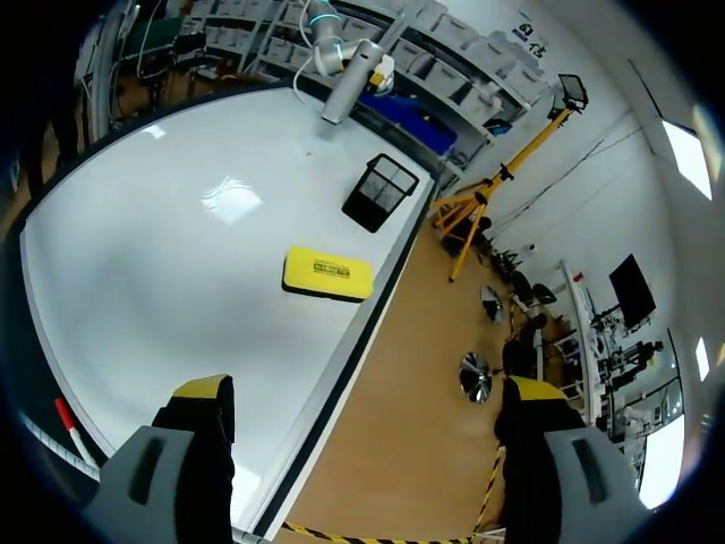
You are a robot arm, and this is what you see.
Need the yellow eraser's length. Give it in centimetres. Just the number.
10.9
Ranking the basket near <386, 181> and the yellow eraser by distance from the camera, which comes out farther?
basket
